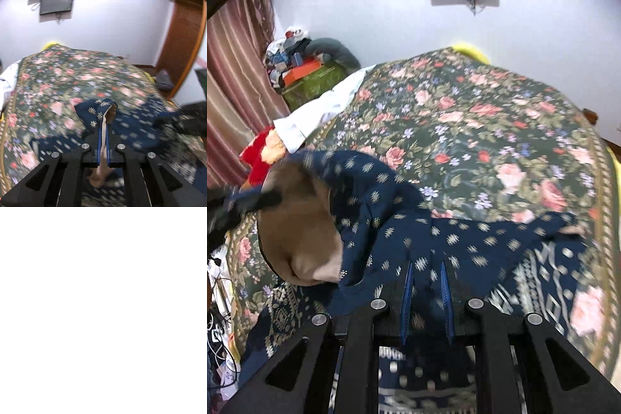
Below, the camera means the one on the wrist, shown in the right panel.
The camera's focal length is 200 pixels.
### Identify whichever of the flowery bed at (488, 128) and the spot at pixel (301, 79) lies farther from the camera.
spot at pixel (301, 79)

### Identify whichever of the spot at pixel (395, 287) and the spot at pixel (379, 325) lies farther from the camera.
spot at pixel (395, 287)

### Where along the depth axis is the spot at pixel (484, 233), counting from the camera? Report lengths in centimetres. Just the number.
18.9

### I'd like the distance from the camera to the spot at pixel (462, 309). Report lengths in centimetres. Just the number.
7.4

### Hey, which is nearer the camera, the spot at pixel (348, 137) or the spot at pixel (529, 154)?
spot at pixel (529, 154)

